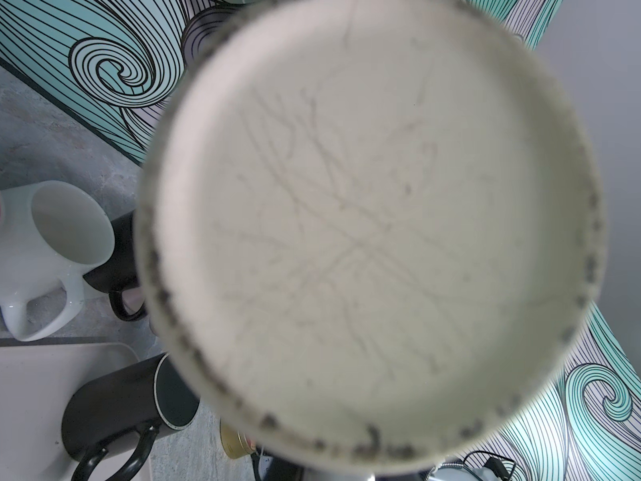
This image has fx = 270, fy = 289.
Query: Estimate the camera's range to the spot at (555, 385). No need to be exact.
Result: 25 inches
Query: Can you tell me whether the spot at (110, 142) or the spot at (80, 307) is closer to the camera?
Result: the spot at (80, 307)
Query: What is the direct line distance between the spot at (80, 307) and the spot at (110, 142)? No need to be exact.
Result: 15 inches
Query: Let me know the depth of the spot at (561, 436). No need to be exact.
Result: 24 inches
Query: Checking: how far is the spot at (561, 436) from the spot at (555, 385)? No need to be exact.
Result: 4 inches
